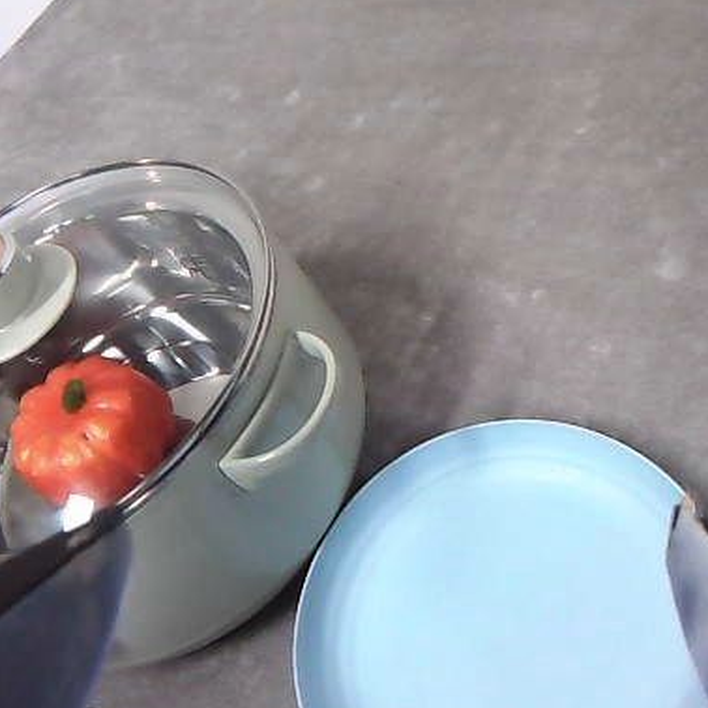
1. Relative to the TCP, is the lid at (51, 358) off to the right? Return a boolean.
False
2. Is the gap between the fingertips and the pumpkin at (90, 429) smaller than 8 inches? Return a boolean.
False
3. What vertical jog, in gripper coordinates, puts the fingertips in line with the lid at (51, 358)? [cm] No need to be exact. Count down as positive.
10
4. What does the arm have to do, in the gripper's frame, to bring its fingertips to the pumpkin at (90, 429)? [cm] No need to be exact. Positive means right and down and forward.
(-15, 11, 26)
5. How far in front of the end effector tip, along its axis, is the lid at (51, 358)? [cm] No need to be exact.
34
